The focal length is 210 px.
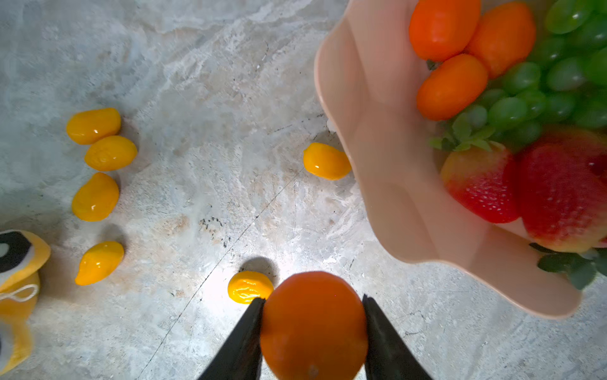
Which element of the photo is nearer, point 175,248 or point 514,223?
point 514,223

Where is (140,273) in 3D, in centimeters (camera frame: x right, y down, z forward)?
(-15.9, 7.4, 19.7)

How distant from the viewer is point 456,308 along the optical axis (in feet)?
0.618

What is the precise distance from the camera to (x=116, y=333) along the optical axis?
0.202 metres

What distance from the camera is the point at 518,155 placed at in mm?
133

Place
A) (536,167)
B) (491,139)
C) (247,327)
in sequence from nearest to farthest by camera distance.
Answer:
1. (247,327)
2. (536,167)
3. (491,139)

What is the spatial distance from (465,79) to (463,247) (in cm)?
10.1

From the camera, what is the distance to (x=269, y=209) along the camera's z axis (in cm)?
18.8

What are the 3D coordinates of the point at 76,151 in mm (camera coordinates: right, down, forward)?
(-211, -30, 191)

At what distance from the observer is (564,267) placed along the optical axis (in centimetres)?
12.5

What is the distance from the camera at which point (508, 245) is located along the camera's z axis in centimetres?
14.3

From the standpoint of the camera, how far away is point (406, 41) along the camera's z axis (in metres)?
0.151

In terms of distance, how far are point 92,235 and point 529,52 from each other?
37.1 cm

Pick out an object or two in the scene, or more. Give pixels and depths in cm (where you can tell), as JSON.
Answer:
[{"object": "round orange tangerine", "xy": [314, 325], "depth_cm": 7.5}, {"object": "peach-pink fruit bowl", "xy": [387, 148]}]

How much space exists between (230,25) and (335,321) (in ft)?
0.701

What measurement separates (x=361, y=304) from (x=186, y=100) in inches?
7.80

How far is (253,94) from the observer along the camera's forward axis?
18.2 centimetres

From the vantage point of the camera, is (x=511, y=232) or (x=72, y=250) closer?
(x=511, y=232)
